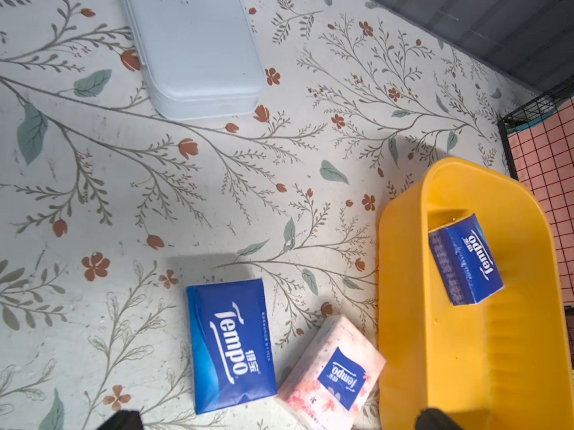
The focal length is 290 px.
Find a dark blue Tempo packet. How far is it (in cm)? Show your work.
Pixel: (226, 307)
Opposite edges: (192, 350), (269, 342)
Span in the image = √((269 - 192)² + (350 - 342)²) = 77 px
Actual span ≈ 4.9 cm
Distance = focal length · actual span / span in the image = 290 · 4.9 / 77 = 18.5 cm
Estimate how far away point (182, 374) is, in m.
0.198
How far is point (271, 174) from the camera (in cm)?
24.9
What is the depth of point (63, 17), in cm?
20.9
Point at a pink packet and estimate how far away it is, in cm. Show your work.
Pixel: (327, 386)
Opposite edges: (305, 424), (364, 336)
Span in the image = √((364 - 305)² + (424 - 336)²) = 106 px
Actual span ≈ 7.2 cm
Distance = focal length · actual span / span in the image = 290 · 7.2 / 106 = 19.7 cm
